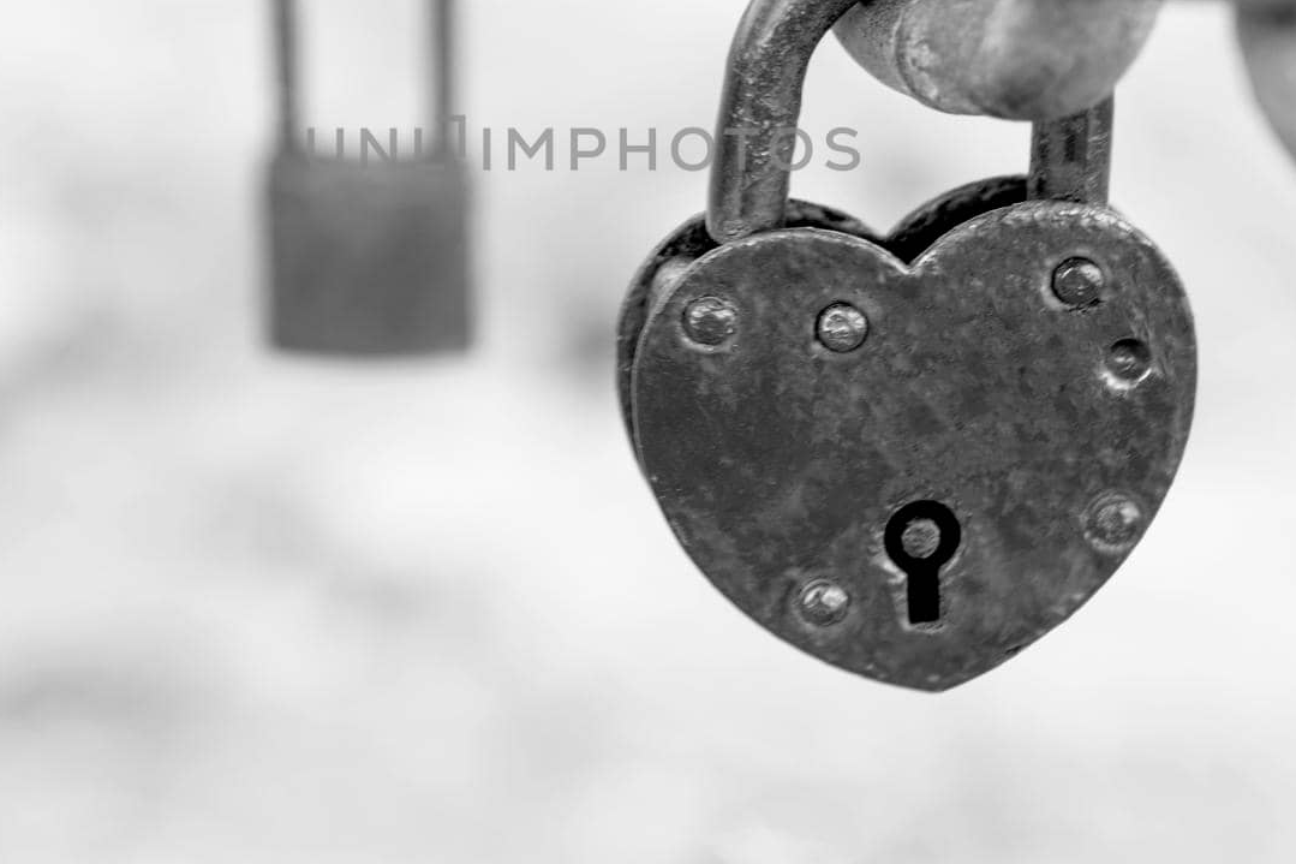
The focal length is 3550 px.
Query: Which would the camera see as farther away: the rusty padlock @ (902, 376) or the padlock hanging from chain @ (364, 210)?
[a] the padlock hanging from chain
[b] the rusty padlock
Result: [a] the padlock hanging from chain
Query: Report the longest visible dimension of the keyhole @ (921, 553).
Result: 1.1 centimetres
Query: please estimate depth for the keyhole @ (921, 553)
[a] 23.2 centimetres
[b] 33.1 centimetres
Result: [b] 33.1 centimetres
